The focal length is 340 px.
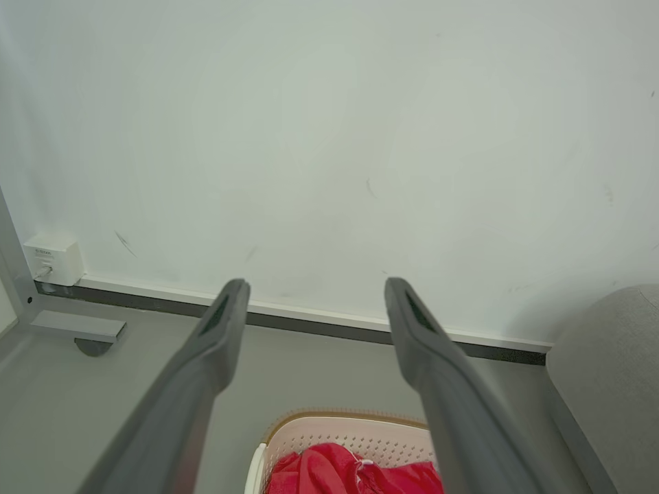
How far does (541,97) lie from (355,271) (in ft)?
1.419

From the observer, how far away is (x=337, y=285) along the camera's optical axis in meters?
0.725

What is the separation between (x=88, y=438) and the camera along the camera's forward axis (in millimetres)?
491

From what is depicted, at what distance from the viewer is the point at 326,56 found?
51.6 centimetres

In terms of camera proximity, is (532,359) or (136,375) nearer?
(136,375)

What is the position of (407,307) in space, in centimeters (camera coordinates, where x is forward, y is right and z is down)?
(9.1, 2.1, 1.6)

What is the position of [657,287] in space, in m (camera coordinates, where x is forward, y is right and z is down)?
(0.564, 0.545, 0.067)

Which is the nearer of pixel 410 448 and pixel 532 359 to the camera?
pixel 410 448

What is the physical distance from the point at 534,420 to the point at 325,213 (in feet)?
1.999

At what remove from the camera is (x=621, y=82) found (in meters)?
0.536

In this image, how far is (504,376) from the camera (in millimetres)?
790

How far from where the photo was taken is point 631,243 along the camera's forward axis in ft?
2.213

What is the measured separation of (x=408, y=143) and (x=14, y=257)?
2.277 feet

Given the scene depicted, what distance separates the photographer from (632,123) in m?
0.565

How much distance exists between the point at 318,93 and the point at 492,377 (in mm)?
710

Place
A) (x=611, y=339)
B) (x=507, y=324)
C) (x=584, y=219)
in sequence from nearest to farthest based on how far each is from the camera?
1. (x=611, y=339)
2. (x=584, y=219)
3. (x=507, y=324)

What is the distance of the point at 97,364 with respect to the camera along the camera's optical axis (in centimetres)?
60.7

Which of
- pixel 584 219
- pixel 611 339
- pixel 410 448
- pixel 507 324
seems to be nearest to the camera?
pixel 410 448

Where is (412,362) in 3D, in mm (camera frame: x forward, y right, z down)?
(82, 20, 29)

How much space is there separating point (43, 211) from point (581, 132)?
39.55 inches

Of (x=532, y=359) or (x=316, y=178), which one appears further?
(x=532, y=359)

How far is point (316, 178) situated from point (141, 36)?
1.137 ft

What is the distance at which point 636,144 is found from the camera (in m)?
0.581
